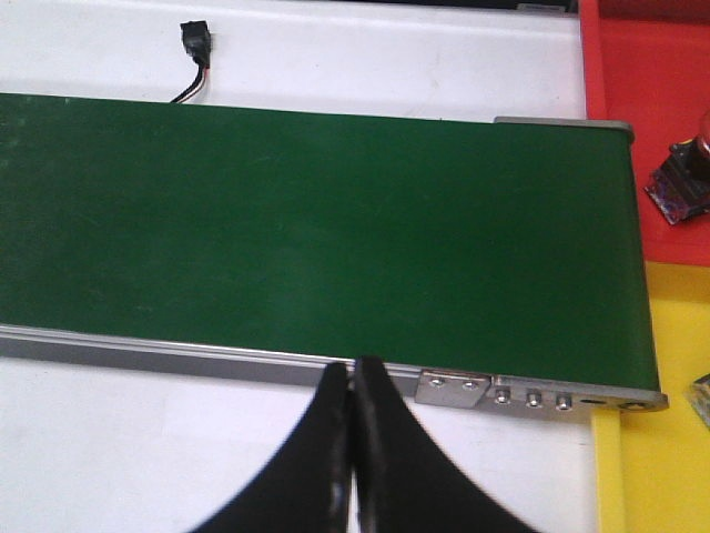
horizontal and vertical TCP correction for the red tray located at 647,47: 22.5 centimetres right, 7.1 centimetres up
end-effector offset to the yellow strip located at 605,419: 12.8 centimetres right, 11.0 centimetres down, 14.1 centimetres forward
fingertip plane to the red tray located at 647,47: 36.2 centimetres
